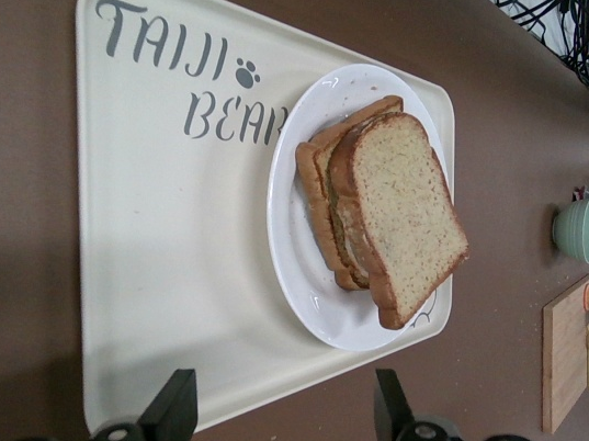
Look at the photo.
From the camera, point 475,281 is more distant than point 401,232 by 232 millimetres.
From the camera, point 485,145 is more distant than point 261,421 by 245 millimetres.
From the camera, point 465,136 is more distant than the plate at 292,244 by 196 millimetres.
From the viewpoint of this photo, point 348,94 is 324 millimetres away.
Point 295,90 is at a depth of 325 millimetres.
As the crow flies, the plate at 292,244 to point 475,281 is 330 millimetres.
